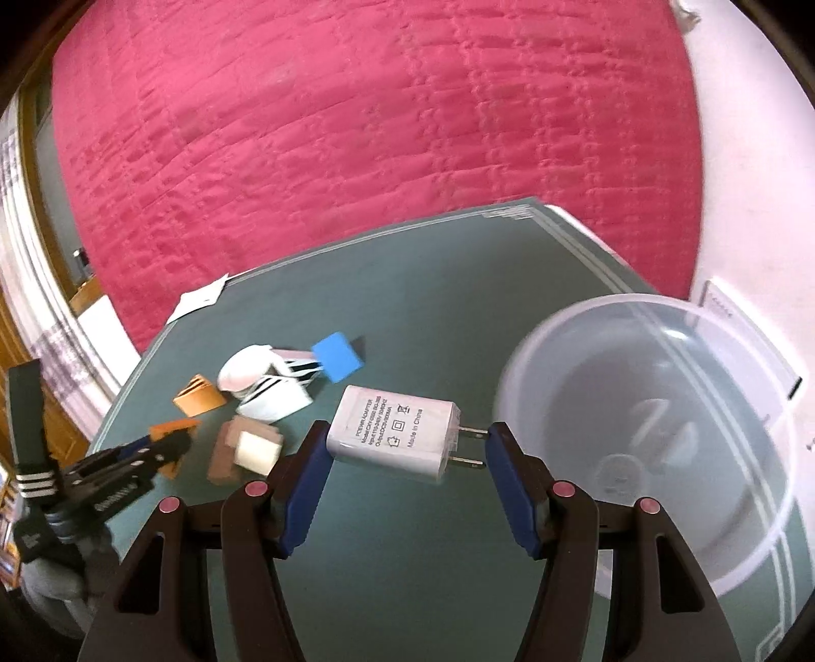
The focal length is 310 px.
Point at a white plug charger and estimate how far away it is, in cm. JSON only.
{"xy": [406, 433], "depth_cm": 10.7}
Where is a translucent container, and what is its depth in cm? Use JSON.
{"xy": [621, 391], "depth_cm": 18.3}
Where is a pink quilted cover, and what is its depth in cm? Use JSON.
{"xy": [233, 136], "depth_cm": 43.6}
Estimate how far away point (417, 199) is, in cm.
53.4
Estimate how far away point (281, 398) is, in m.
0.240
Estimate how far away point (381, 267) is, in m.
0.421
